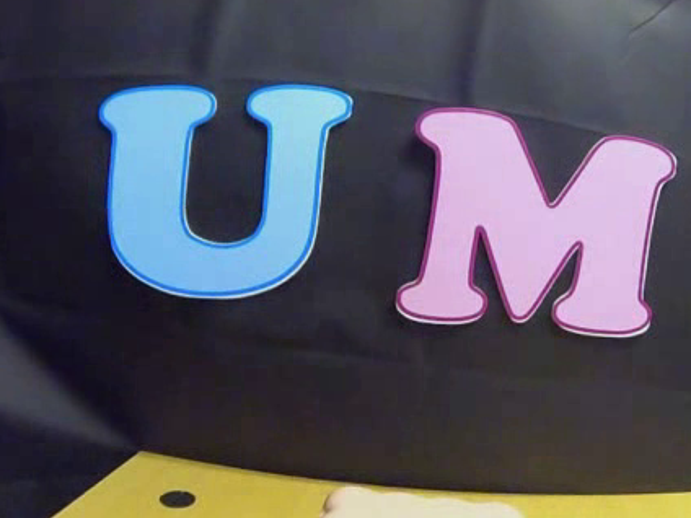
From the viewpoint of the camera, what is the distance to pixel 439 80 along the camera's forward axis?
2.218ft

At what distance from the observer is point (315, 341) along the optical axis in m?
0.72

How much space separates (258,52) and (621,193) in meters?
0.56

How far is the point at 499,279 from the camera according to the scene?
0.68m

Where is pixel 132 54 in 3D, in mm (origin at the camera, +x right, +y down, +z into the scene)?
(-329, -360, 696)

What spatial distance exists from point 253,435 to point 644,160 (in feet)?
2.50

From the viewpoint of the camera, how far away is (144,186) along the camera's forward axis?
2.307 ft

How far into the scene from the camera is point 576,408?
69.7cm

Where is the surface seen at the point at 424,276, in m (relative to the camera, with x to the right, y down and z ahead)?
(0.104, 0.025, 0.682)

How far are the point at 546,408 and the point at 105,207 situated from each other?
0.74m

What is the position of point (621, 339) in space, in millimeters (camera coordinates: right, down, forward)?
(399, 125, 671)

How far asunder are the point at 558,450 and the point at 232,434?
0.53 meters

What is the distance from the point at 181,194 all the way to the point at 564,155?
52.7 centimetres

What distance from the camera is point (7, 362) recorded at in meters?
0.72

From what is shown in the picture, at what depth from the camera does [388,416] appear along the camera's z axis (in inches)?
29.01

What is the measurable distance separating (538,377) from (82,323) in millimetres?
708

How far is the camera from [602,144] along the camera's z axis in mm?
656

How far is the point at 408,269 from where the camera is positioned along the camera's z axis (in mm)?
693
